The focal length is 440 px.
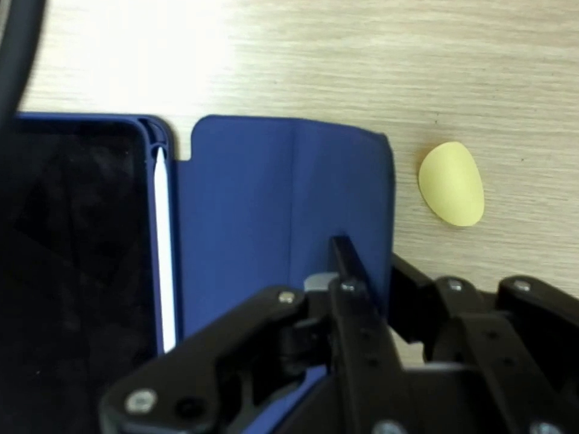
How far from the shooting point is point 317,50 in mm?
255

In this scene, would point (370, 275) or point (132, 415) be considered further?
point (370, 275)

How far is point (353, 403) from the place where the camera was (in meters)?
0.075

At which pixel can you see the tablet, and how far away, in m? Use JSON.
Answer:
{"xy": [37, 253], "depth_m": 0.278}

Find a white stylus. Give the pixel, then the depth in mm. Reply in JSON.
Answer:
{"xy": [164, 253], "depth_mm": 278}

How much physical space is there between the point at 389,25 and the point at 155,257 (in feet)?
0.647

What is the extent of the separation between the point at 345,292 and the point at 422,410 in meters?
0.043

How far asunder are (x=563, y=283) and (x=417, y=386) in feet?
0.881

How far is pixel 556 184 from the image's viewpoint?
28.5 cm

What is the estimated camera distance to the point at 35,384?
306mm

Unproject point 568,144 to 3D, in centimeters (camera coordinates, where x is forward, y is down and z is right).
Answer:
(27.7, -4.5, 17.1)

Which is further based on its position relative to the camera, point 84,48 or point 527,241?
point 527,241

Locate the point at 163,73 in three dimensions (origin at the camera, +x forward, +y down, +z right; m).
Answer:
(0.256, -0.083, -0.073)

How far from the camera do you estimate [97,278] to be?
0.928ft

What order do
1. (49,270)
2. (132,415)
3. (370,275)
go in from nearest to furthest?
1. (132,415)
2. (370,275)
3. (49,270)

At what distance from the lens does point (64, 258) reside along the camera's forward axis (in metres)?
0.279

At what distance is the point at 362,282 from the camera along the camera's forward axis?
0.431ft

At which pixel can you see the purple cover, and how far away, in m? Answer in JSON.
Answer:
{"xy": [243, 211], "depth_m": 0.266}

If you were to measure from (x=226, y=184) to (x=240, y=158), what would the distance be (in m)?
0.018

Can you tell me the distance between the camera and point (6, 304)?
0.288 metres
